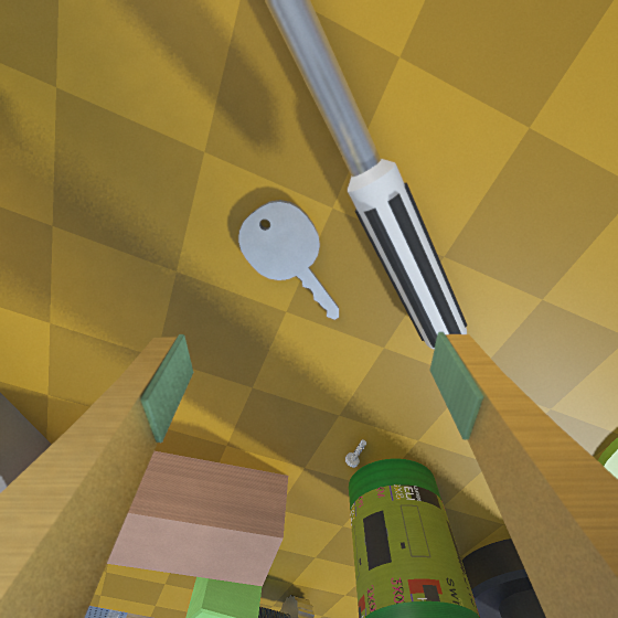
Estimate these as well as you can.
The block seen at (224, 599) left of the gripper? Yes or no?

Yes

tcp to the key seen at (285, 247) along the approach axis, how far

3.9 cm

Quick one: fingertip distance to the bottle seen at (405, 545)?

11.1 cm

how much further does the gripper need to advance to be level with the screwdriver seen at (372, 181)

2.5 cm

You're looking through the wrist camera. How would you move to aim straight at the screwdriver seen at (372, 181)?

Right: 1.8 cm and up: 4.2 cm

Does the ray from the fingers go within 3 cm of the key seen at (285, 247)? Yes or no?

Yes

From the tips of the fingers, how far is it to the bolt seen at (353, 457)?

10.5 cm

